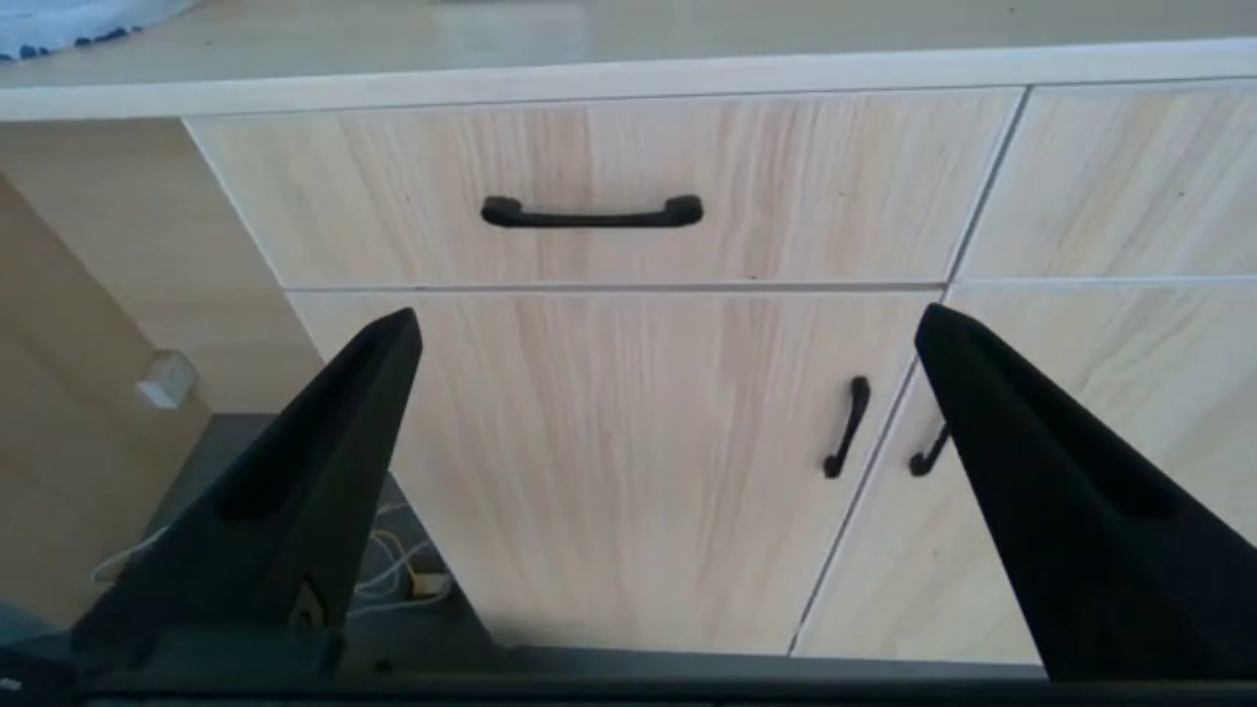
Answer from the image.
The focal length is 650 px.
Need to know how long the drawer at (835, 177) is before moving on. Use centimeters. 42.8 cm
